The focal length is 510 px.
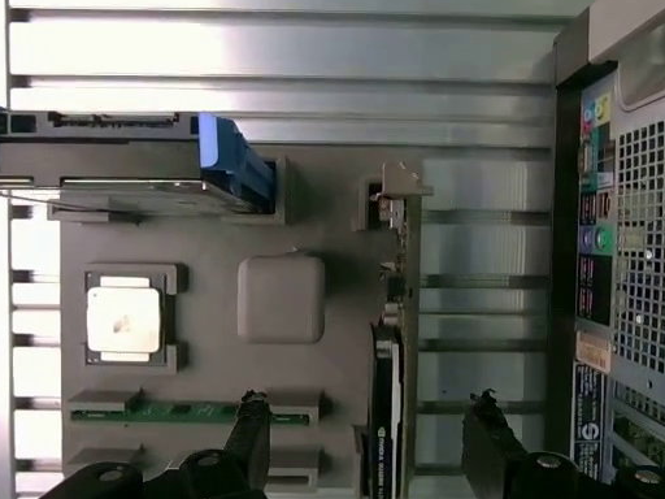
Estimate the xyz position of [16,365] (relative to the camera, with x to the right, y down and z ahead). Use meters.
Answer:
(-0.200, 0.074, 0.323)

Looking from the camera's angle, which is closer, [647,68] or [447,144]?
[647,68]

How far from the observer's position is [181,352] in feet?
1.028

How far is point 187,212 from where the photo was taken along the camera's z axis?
11.19 inches

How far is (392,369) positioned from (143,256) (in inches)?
6.69

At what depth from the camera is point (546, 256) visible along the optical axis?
0.315m

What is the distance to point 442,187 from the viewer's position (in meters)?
0.316

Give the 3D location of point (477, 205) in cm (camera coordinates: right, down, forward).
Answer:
(9.0, -2.7, 31.6)

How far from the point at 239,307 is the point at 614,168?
205mm

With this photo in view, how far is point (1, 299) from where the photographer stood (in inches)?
12.66

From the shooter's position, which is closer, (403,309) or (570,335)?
(403,309)

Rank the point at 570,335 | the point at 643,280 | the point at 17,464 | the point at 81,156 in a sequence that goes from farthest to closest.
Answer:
1. the point at 17,464
2. the point at 570,335
3. the point at 643,280
4. the point at 81,156

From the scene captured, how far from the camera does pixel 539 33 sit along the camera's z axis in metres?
0.312

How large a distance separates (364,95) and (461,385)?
0.626 ft

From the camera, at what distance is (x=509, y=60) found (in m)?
0.313

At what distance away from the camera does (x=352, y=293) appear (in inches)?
12.32

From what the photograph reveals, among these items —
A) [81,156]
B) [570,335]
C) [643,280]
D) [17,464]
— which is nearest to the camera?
[81,156]

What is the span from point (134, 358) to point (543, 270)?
25.3 cm

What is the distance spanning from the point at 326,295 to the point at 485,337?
0.338 feet

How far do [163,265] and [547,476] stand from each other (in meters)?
0.255

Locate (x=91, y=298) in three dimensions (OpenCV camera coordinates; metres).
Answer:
(-0.140, 0.028, 0.298)

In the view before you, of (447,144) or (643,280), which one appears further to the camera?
(447,144)

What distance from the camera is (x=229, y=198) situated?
0.668ft
